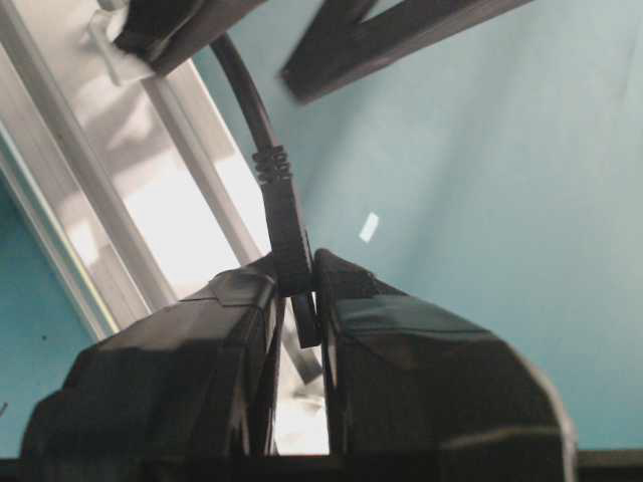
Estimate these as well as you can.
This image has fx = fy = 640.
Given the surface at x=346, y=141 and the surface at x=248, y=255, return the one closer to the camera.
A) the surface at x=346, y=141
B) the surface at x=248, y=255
B
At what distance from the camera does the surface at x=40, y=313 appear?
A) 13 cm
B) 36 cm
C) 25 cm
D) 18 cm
D
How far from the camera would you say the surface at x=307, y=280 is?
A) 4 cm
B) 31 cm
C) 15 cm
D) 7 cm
C
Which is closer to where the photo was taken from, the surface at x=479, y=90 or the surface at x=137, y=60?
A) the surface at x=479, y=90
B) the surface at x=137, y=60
B
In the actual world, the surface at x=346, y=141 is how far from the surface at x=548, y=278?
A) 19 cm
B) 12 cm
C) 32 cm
B
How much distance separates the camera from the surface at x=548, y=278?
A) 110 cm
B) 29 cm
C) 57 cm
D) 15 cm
B
